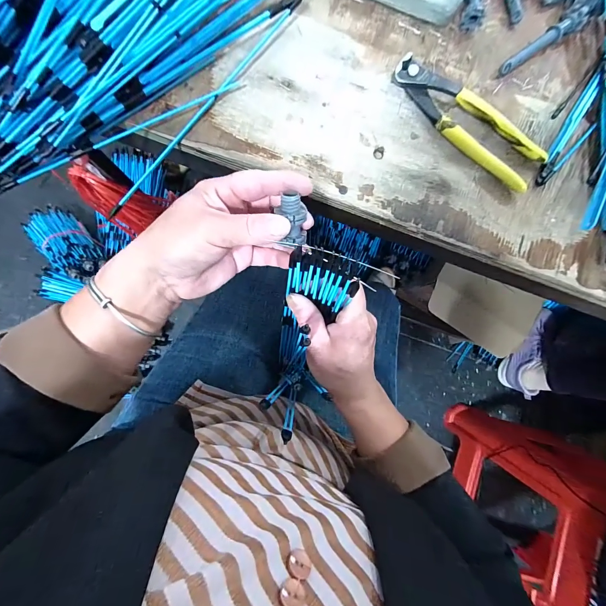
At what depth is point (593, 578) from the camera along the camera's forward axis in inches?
22.00

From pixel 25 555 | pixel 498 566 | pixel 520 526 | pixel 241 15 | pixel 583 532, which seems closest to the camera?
pixel 25 555

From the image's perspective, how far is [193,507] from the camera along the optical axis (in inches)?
6.29

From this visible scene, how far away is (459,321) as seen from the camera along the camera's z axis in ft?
2.41

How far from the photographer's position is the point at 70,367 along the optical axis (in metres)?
0.20

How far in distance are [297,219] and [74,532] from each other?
20.6 cm

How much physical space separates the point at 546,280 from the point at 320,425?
282 millimetres

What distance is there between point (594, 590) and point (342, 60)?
92.5 cm

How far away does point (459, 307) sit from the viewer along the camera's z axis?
0.73 meters

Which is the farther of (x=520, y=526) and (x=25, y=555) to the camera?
(x=520, y=526)

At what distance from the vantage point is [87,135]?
253mm

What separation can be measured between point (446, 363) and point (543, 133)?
0.91 metres

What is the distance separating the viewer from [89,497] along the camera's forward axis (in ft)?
0.52

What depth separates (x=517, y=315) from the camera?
74.3 cm

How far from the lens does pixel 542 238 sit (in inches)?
11.72

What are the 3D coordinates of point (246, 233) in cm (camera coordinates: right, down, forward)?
(-3.8, -4.6, 20.5)

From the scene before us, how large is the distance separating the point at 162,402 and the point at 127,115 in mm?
299

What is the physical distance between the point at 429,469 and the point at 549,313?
0.86m

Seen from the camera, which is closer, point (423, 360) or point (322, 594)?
point (322, 594)

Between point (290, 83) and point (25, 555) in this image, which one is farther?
point (290, 83)

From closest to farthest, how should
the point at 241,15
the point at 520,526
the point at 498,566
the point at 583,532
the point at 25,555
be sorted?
the point at 25,555
the point at 498,566
the point at 241,15
the point at 583,532
the point at 520,526

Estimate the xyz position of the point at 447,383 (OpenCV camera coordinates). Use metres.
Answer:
(0.511, 0.285, 1.091)

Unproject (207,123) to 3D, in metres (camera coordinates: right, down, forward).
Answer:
(-0.086, -0.161, 0.277)
